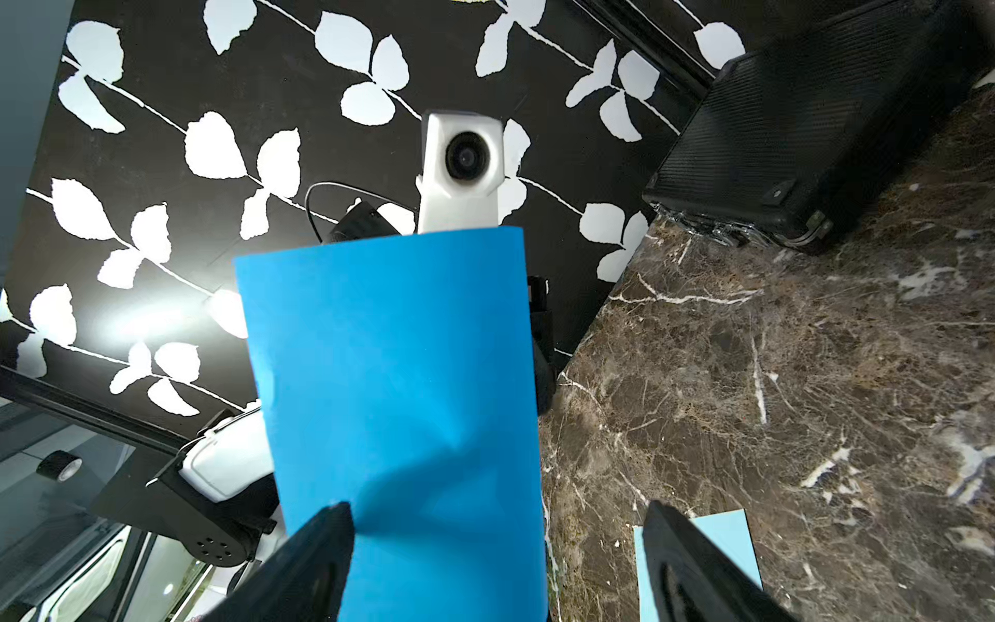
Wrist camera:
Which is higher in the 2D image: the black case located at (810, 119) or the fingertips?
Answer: The black case located at (810, 119) is higher in the 2D image.
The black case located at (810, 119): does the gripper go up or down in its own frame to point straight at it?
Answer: Move up.
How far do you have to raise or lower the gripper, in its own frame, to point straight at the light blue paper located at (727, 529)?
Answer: Go 19.2 cm down.
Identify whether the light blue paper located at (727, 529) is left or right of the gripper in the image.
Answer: Easy: right.
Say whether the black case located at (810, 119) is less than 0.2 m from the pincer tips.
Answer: No.
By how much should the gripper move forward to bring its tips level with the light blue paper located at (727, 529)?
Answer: That'd be 12.9 cm.
